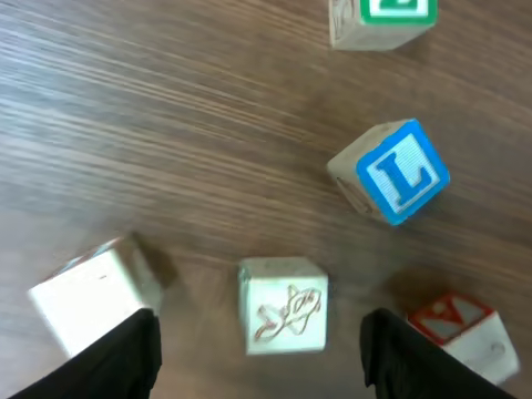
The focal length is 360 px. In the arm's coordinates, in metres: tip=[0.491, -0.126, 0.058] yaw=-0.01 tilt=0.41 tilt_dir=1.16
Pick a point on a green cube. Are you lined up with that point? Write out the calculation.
Green cube: at (382, 17)
Going straight down, the gripper lands at: (247, 285)
Error right in the image ≈ 0.048 m
Error up in the image ≈ 0.097 m
Image right, in the arm's axes = (cos(yaw), sin(yaw)) = (cos(-0.01), sin(-0.01)) = (1.000, -0.010)
Image up, in the arm's axes = (-sin(yaw), cos(yaw)) = (0.010, 1.000)
Move = error right × image right + error up × image up = 0.048 × (1.000, -0.010) + 0.097 × (0.010, 1.000) = (0.049, 0.097) m
Target = tip + move = (0.491, -0.126) + (0.049, 0.097) = (0.540, -0.029) m
Length of the move = √(0.049² + 0.097²) = 0.109 m
Lined up (within 0.02 m)? 0.109 ≥ 0.02, so no
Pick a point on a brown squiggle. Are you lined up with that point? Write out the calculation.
Brown squiggle: at (285, 311)
Going straight down, the gripper lands at: (247, 285)
Error right in the image ≈ 0.014 m
Error up in the image ≈ -0.011 m
Image right, in the arm's axes = (cos(yaw), sin(yaw)) = (cos(-0.01), sin(-0.01)) = (1.000, -0.010)
Image up, in the arm's axes = (-sin(yaw), cos(yaw)) = (0.010, 1.000)
Move = error right × image right + error up × image up = 0.014 × (1.000, -0.010) + (-0.011) × (0.010, 1.000) = (0.014, -0.011) m
Target = tip + move = (0.491, -0.126) + (0.014, -0.011) = (0.505, -0.137) m
Length of the move = √(0.014² + (-0.011)²) = 0.018 m
Lined up (within 0.02 m)? 0.018 < 0.02, so yes
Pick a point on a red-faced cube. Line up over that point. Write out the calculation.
Red-faced cube: at (461, 331)
Going straight down, the gripper lands at: (247, 285)
Error right in the image ≈ 0.089 m
Error up in the image ≈ -0.024 m
Image right, in the arm's axes = (cos(yaw), sin(yaw)) = (cos(-0.01), sin(-0.01)) = (1.000, -0.010)
Image up, in the arm's axes = (-sin(yaw), cos(yaw)) = (0.010, 1.000)
Move = error right × image right + error up × image up = 0.089 × (1.000, -0.010) + (-0.024) × (0.010, 1.000) = (0.089, -0.025) m
Target = tip + move = (0.491, -0.126) + (0.089, -0.025) = (0.580, -0.151) m
Length of the move = √(0.089² + (-0.025)²) = 0.092 m
Lined up before moving (within 0.02 m)? 0.092 ≥ 0.02, so no
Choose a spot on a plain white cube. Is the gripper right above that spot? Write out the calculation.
Plain white cube: at (93, 298)
Going straight down, the gripper lands at: (247, 285)
Error right in the image ≈ -0.053 m
Error up in the image ≈ -0.004 m
Image right, in the arm's axes = (cos(yaw), sin(yaw)) = (cos(-0.01), sin(-0.01)) = (1.000, -0.010)
Image up, in the arm's axes = (-sin(yaw), cos(yaw)) = (0.010, 1.000)
Move = error right × image right + error up × image up = -0.053 × (1.000, -0.010) + (-0.004) × (0.010, 1.000) = (-0.053, -0.003) m
Target = tip + move = (0.491, -0.126) + (-0.053, -0.003) = (0.438, -0.129) m
Length of the move = √((-0.053)² + (-0.003)²) = 0.053 m
Lined up (within 0.02 m)? 0.053 ≥ 0.02, so no
